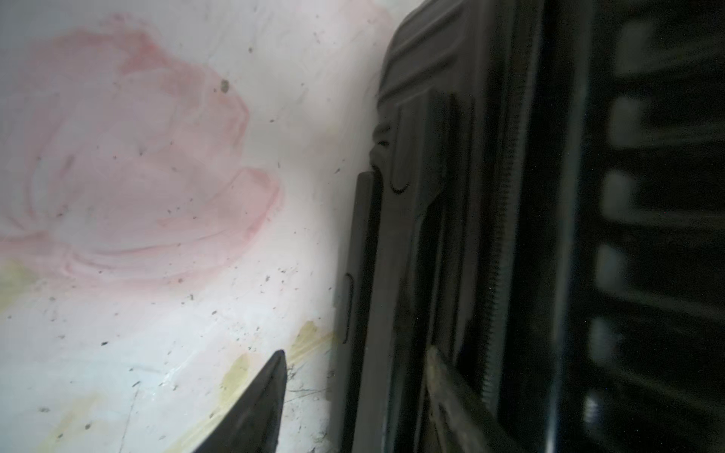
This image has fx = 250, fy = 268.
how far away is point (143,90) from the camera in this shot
0.110m
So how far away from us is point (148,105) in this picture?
0.112m
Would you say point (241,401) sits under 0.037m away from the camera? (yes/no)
No
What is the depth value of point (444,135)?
0.100m
